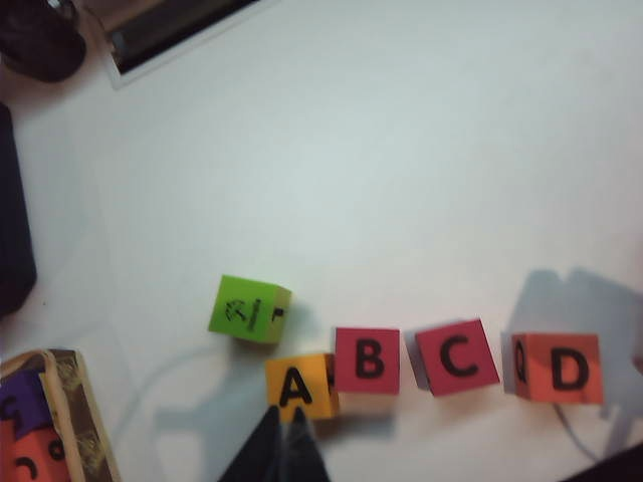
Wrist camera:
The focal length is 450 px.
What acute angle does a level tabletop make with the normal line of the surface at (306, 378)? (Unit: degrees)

88°

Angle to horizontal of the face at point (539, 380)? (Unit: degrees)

1°

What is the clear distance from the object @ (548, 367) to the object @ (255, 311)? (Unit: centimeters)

19 cm

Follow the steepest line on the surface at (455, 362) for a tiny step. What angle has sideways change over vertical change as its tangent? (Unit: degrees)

83°

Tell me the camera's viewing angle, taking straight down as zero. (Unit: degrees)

17°

